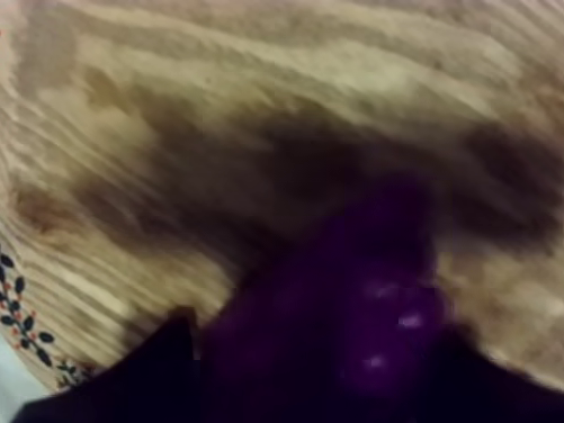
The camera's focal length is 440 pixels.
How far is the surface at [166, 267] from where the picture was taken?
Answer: 152 mm
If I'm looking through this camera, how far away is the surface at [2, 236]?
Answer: 160 mm
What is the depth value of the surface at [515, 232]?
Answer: 129 mm
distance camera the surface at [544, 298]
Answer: 133 mm
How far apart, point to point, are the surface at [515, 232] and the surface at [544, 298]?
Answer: 30 mm
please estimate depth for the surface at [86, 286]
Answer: 160 mm
